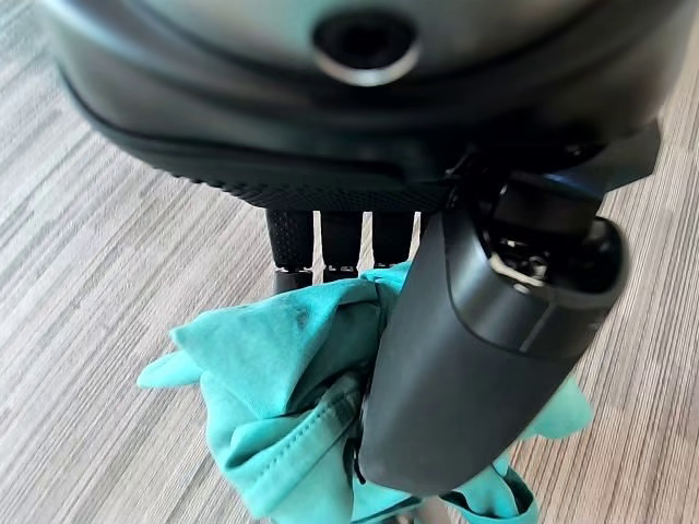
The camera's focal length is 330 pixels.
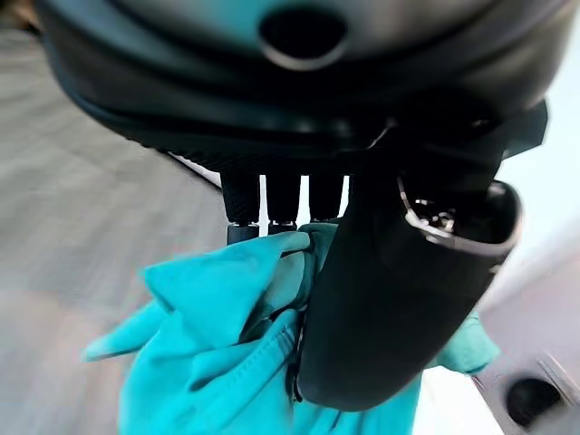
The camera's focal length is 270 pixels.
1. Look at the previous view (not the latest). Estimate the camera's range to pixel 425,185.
about 2.4 in
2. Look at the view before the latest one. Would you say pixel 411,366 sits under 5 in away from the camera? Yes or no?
yes
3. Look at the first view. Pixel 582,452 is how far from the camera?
about 16.4 in
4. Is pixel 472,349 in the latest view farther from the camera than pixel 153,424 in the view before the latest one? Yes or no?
no
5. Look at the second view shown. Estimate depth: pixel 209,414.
about 3.4 in
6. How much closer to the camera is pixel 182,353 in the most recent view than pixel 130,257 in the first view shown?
17.6 in
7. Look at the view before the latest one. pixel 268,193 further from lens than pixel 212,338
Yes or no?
no
